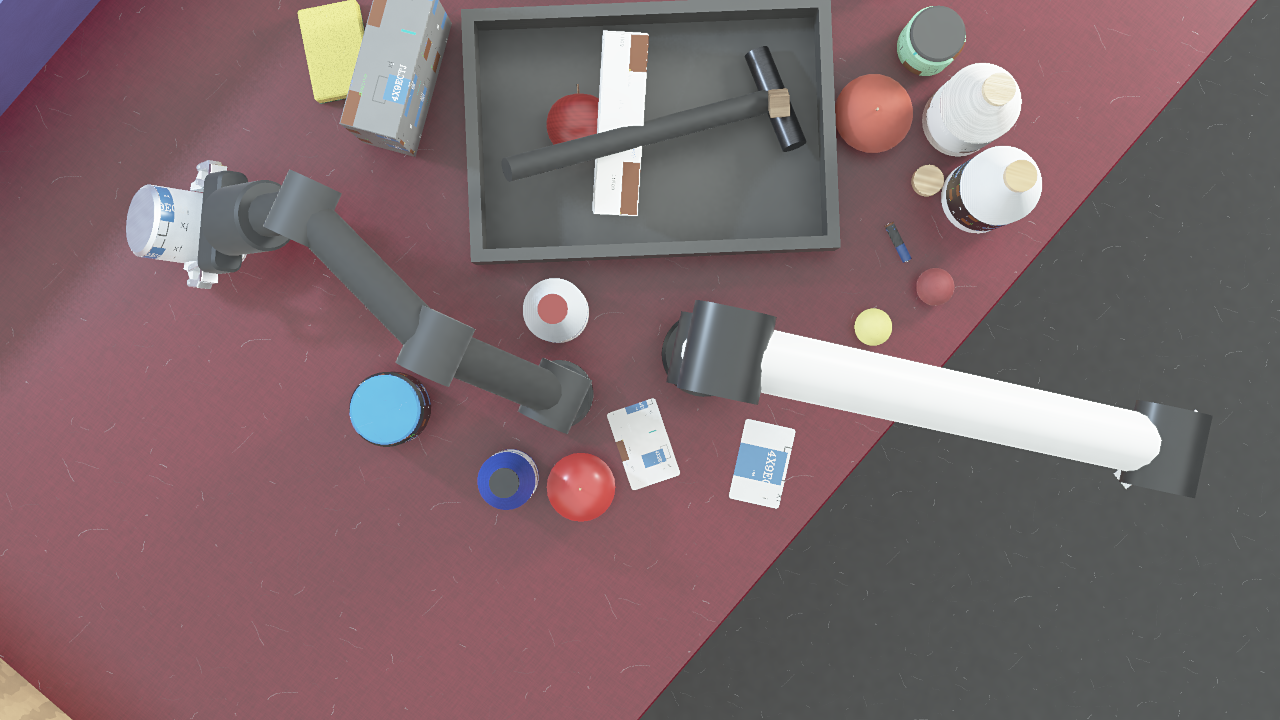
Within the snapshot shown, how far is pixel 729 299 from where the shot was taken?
2.573 meters

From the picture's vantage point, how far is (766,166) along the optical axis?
257.0cm

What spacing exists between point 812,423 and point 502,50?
1.682 feet

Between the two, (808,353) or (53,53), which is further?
(53,53)

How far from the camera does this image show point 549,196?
2570 millimetres

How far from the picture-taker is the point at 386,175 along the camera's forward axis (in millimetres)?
2573

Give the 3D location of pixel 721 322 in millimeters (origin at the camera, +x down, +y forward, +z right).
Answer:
(-30, 1962, 66)

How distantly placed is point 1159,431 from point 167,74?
112.0 cm

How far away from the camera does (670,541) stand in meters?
2.573

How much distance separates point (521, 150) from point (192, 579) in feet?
1.876

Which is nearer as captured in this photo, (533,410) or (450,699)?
(533,410)

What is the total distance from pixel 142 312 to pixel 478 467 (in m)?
0.391

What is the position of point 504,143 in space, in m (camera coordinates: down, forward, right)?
(-0.229, 2.570, -0.143)

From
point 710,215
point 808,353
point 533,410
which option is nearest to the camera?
point 808,353

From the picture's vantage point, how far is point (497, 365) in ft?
7.595

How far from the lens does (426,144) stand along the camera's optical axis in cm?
257.3

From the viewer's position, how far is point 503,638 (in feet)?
8.440

